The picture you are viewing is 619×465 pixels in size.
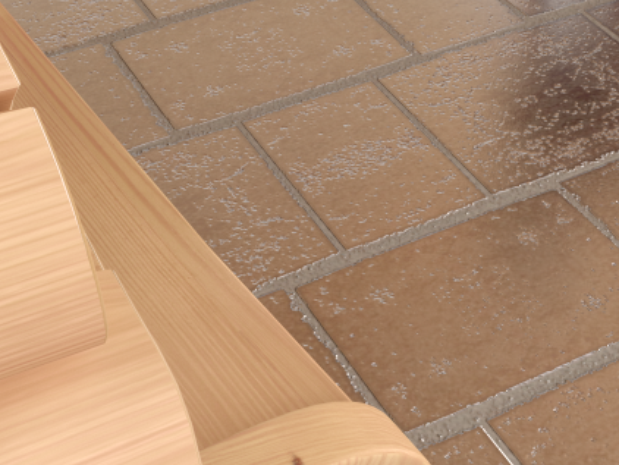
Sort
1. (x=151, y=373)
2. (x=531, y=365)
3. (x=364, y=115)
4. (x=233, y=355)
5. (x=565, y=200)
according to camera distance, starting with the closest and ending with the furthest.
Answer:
(x=151, y=373) → (x=233, y=355) → (x=531, y=365) → (x=565, y=200) → (x=364, y=115)

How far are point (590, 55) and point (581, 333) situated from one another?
0.78 metres

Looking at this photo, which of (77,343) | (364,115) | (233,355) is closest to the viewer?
(77,343)

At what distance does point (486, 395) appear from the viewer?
1.99 m

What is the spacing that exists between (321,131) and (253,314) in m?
0.70

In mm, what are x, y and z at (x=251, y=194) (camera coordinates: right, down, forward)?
(-104, -69, 2325)

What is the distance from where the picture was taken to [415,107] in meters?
2.51

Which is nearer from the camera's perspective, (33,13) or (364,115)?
(364,115)

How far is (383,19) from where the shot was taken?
2.74m

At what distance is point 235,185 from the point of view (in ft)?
7.69

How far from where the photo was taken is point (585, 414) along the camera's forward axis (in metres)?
1.96

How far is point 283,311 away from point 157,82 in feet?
2.23

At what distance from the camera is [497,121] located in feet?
8.15

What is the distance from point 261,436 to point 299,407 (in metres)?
0.13

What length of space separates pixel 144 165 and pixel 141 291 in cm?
56

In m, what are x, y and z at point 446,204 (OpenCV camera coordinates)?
(0.24, -0.05, 2.30)

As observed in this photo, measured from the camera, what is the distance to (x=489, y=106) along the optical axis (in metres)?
2.52

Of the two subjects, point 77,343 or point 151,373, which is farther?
point 151,373

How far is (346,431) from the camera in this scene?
1628 millimetres

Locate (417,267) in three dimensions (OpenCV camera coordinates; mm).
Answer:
(180, 58, 2187)

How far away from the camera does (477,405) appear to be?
1.97 metres

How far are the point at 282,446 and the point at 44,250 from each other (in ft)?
2.96

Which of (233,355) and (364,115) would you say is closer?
(233,355)
